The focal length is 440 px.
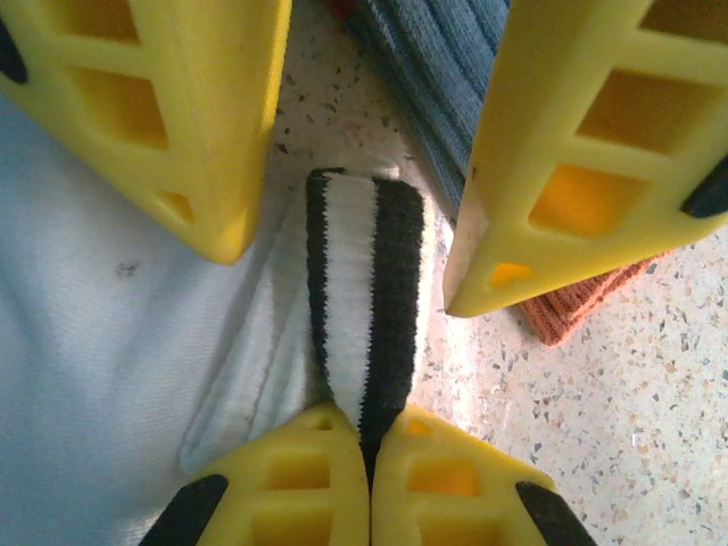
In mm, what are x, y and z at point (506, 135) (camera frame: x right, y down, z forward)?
(18, -17, 57)

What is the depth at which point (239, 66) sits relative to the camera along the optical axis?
61 mm

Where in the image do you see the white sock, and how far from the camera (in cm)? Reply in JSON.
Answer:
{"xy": [102, 341], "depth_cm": 9.4}

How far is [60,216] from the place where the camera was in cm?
9.3

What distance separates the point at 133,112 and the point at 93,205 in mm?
43

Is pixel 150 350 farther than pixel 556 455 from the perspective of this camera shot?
No

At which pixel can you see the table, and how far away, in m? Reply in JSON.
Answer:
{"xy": [614, 432], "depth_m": 0.133}

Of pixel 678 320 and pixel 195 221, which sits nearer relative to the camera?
pixel 195 221

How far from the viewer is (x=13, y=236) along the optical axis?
0.296ft

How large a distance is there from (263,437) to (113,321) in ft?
0.15

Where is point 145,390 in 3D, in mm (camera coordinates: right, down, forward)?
(-48, 26, 96)

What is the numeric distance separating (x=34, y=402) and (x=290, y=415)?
0.173ft

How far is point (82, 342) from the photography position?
0.306 ft

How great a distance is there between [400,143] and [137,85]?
6.8 cm

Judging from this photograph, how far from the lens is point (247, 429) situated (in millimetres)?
97

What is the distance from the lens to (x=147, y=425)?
0.10m

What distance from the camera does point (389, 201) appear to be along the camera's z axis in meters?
0.08

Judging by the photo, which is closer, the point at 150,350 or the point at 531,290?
the point at 531,290

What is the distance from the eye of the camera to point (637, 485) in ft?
0.44
